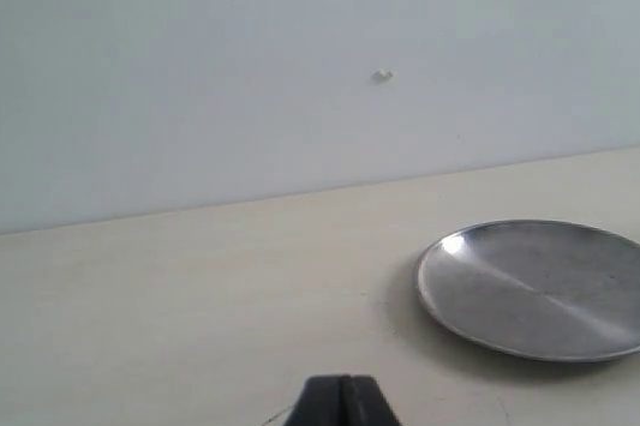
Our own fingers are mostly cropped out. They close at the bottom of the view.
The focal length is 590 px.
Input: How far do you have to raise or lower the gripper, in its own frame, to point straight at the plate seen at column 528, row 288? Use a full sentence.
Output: The up/down offset of the plate seen at column 528, row 288 from the tool axis, in the gripper's own frame, is 117 mm down.
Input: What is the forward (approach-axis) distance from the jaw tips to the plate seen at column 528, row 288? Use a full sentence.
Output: Along the gripper's pointing direction, the plate seen at column 528, row 288 lies ahead of the fingertips by 341 mm.
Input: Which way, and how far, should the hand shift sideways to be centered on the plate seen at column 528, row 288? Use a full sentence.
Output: The sideways correction needed to align the end effector with the plate seen at column 528, row 288 is 152 mm right.
